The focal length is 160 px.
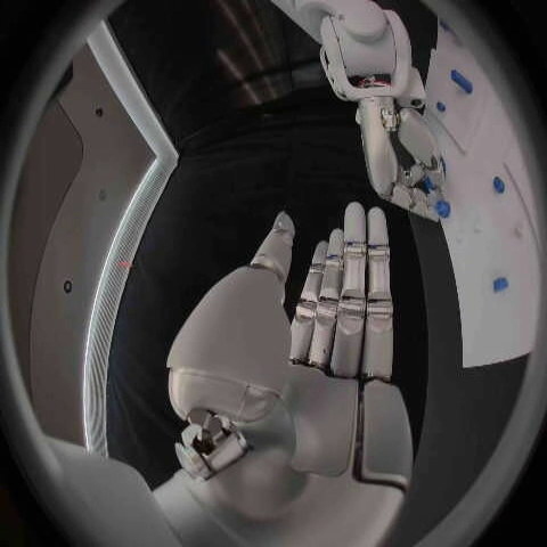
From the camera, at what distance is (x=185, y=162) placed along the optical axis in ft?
3.688

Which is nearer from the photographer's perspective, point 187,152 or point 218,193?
point 218,193

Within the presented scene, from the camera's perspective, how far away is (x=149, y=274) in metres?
0.913

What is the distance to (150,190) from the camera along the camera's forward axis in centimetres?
103.0

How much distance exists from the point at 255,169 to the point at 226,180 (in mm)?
200

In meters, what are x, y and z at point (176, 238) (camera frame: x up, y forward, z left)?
(0.185, 0.893, 0.656)

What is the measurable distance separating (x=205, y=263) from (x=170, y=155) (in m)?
1.032

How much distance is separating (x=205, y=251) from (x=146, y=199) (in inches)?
35.36

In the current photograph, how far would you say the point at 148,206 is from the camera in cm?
105.6

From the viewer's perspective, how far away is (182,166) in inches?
43.88

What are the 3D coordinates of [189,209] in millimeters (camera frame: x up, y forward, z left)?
(349, 920, 577)

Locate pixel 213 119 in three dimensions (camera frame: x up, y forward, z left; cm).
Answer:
(99.2, 95.0, 49.4)

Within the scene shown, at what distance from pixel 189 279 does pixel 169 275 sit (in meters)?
0.210

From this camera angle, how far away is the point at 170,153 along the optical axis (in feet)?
3.405

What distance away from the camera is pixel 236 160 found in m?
0.898

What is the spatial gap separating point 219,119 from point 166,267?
991 millimetres

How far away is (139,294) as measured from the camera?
2.979 ft

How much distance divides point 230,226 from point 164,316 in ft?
1.929

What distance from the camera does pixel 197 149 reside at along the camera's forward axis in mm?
1114
